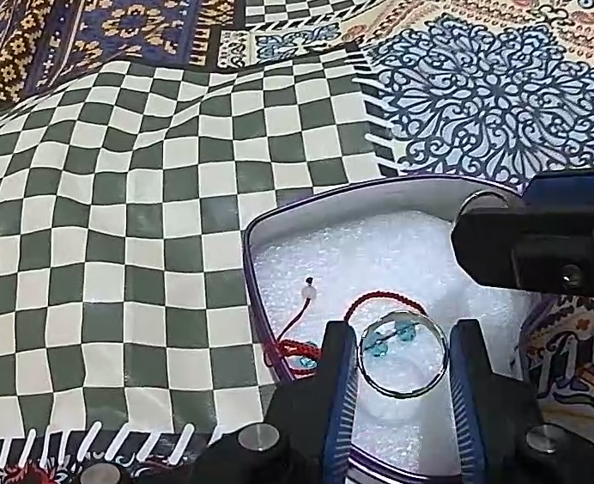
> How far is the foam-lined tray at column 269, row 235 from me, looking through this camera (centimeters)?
16.7 centimeters
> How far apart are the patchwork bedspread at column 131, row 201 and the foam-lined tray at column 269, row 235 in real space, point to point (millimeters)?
66 millimeters
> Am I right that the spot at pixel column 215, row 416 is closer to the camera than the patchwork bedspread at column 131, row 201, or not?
Yes
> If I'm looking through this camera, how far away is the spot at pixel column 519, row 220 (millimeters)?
104 millimeters
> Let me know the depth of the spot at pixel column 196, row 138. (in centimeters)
21.4 centimeters
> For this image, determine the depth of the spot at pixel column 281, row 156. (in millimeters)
216 millimeters
